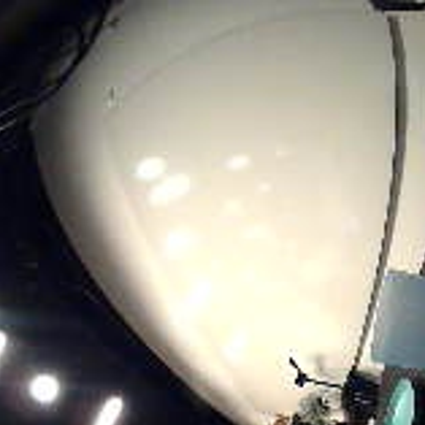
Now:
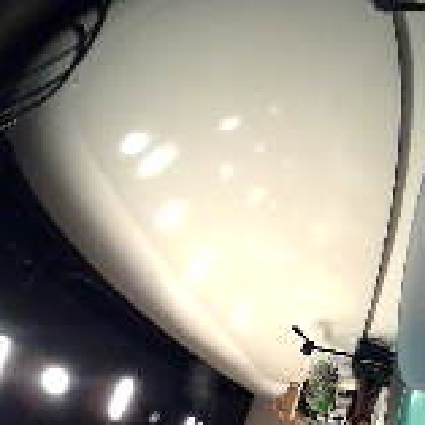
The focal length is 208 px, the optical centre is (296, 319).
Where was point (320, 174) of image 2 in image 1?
[322, 229]
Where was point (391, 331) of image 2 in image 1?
[378, 366]
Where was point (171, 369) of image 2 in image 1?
[160, 394]
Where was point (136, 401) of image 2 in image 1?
[122, 422]
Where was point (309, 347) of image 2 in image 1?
[302, 380]
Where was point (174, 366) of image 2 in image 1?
[164, 391]
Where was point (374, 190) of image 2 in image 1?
[365, 244]
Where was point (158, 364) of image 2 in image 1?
[148, 386]
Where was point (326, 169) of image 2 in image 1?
[327, 225]
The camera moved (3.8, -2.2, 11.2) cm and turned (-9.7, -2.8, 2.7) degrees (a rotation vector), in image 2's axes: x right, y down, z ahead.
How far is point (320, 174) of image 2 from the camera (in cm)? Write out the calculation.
In image 1: (322, 229)
Lens distortion: too large to triangulate
Estimated depth ≈ 51.7 cm
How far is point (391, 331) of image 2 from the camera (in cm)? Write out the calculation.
In image 1: (378, 366)
Lens distortion: too large to triangulate
Estimated depth ≈ 110.1 cm
